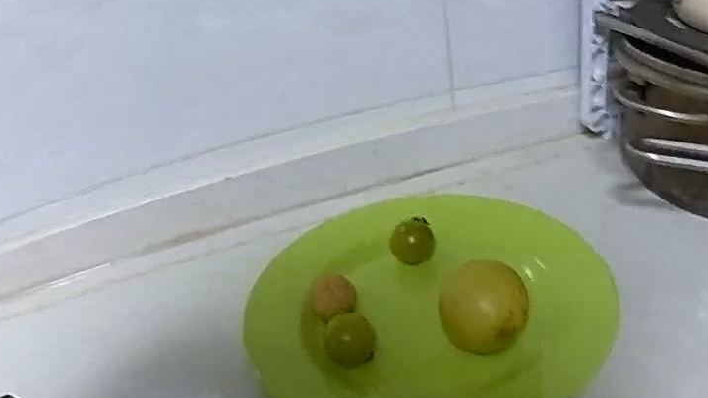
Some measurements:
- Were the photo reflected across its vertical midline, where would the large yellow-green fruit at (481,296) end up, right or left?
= left
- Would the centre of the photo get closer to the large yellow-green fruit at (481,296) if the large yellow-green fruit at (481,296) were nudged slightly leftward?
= yes
